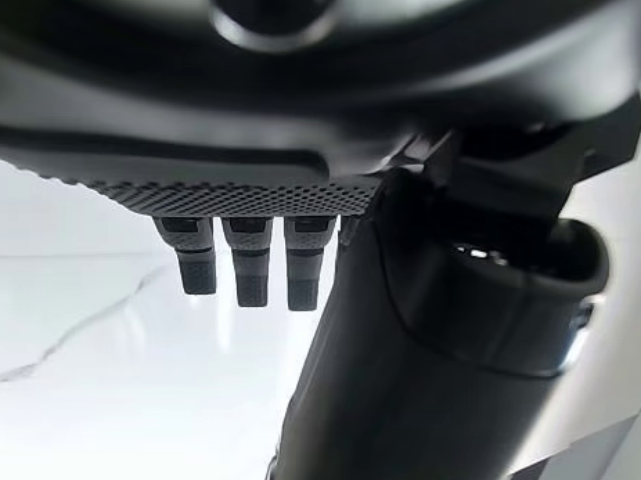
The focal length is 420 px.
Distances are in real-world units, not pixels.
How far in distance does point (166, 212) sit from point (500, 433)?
0.259ft

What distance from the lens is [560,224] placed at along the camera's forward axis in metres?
0.07

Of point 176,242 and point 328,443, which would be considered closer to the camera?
point 328,443

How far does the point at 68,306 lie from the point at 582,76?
24.36 inches

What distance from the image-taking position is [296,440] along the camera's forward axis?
7.9cm

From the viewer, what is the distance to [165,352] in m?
0.64

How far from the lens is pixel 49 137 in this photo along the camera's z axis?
0.06 meters

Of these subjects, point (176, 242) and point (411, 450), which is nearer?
point (411, 450)

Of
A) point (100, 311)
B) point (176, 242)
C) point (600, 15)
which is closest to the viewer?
point (600, 15)

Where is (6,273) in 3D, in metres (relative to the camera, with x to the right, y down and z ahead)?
(-0.383, 0.040, 0.487)

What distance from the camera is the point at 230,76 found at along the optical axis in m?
0.06

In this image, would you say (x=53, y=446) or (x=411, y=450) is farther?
(x=53, y=446)

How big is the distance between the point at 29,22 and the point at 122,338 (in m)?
0.63

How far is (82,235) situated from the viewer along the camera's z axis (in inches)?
20.62

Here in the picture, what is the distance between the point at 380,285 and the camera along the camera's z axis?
6.6cm

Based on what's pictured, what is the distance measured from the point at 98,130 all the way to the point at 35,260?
0.55 metres

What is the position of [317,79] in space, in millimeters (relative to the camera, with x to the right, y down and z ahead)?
(-1, -20, 55)

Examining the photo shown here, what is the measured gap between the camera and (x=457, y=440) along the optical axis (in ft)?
0.22

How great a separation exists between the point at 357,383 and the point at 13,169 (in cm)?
53.9

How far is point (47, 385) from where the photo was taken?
55.4 centimetres

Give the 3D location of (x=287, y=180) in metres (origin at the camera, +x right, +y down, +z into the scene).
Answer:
(-0.006, -0.010, 0.075)

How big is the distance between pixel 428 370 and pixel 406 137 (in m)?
0.03

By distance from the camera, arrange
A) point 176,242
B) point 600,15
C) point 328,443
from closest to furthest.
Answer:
1. point 600,15
2. point 328,443
3. point 176,242
